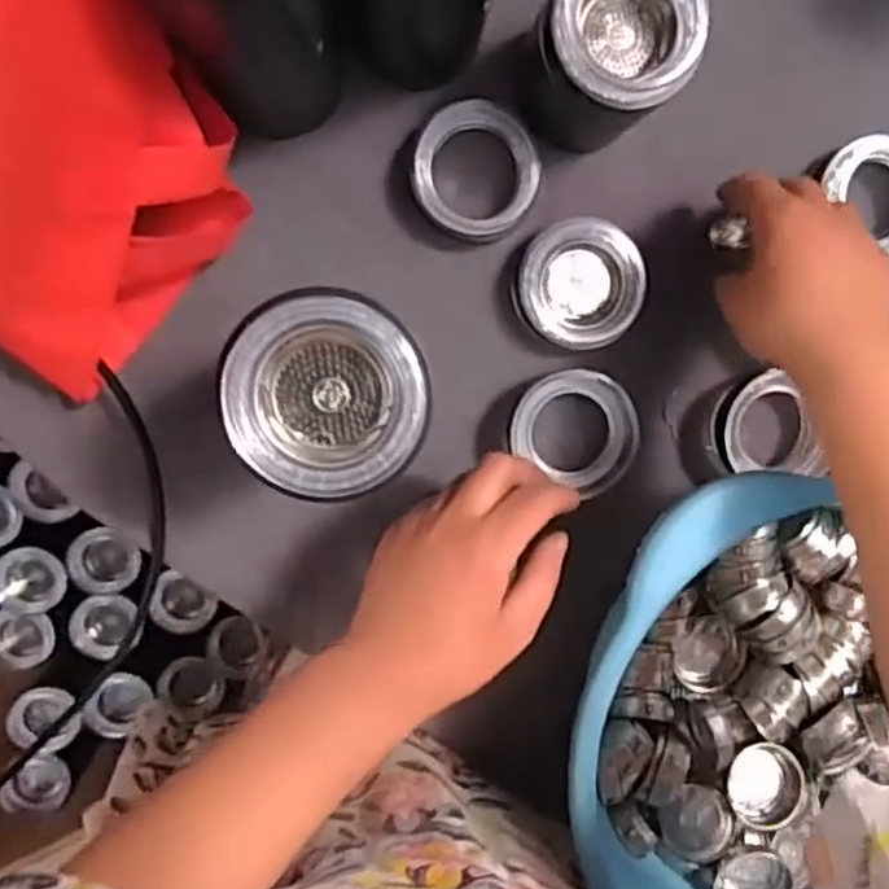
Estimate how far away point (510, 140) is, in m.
0.445
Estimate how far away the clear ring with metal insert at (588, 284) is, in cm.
47.4
